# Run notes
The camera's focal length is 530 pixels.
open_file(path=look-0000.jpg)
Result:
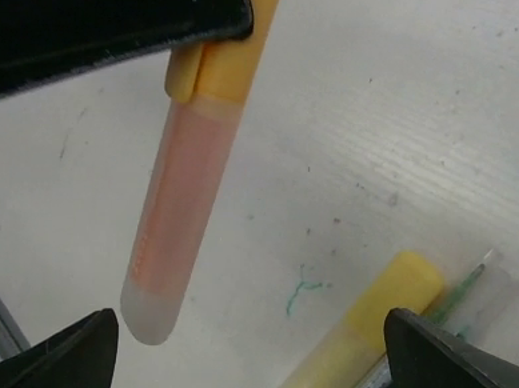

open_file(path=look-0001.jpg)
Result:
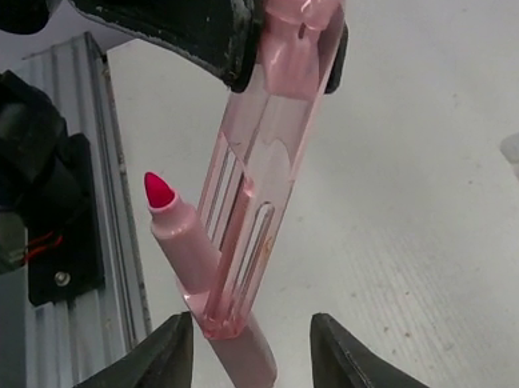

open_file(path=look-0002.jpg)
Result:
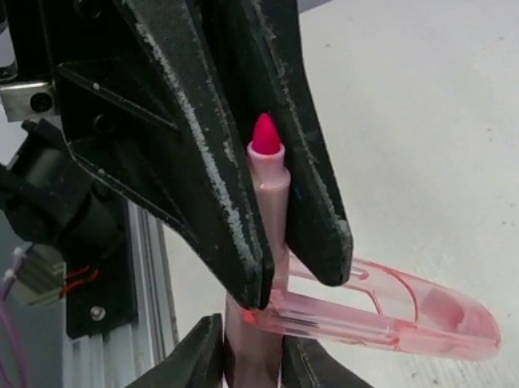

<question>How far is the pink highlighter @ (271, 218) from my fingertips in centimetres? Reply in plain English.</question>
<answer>The gap between the jaw tips and the pink highlighter @ (271, 218) is about 5.2 centimetres.</answer>
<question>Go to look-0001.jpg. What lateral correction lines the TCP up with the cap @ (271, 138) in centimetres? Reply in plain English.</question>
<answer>The lateral move that lines the hand up with the cap @ (271, 138) is 0.5 centimetres right.</answer>
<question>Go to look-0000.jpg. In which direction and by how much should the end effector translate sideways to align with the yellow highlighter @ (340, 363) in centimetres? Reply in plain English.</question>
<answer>The lateral move that lines the hand up with the yellow highlighter @ (340, 363) is 3.7 centimetres right.</answer>
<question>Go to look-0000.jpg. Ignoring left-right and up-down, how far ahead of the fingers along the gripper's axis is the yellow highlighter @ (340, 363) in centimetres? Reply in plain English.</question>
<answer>Projected onto the approach axis, the distance from the fingertips to the yellow highlighter @ (340, 363) comes to 1.9 centimetres.</answer>
